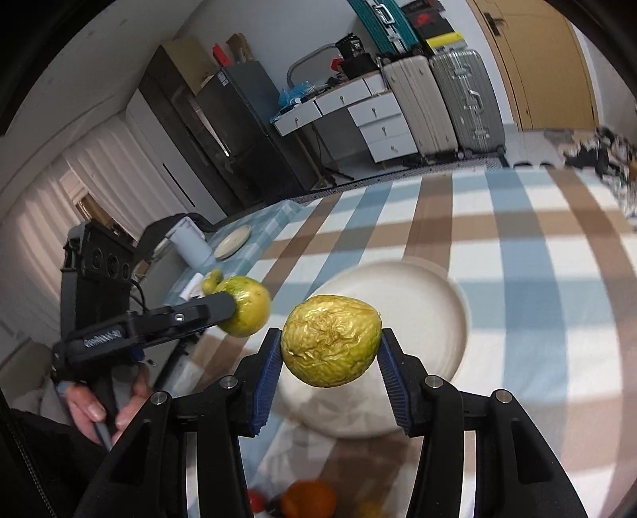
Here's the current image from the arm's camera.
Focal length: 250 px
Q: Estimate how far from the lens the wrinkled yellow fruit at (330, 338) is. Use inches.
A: 4.2 inches
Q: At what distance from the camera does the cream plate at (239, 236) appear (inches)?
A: 37.8 inches
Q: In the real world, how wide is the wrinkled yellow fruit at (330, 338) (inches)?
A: 1.8 inches
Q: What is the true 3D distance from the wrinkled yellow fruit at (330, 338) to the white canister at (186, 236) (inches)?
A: 44.6 inches
